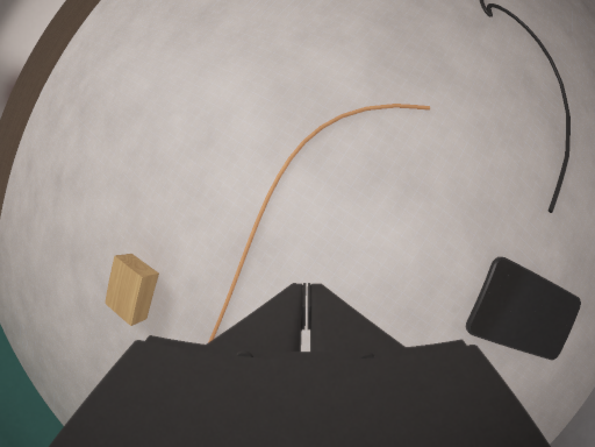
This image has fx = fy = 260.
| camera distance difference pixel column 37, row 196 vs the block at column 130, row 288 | 7.0 centimetres |
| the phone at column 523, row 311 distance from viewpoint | 16.8 centimetres |
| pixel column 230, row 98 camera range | 22.1 centimetres |
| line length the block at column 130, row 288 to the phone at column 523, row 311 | 36.5 centimetres |
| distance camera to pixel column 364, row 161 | 20.2 centimetres |
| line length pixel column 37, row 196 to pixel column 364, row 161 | 48.1 centimetres |
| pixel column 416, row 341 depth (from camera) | 19.3 centimetres |
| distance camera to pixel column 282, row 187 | 21.2 centimetres |
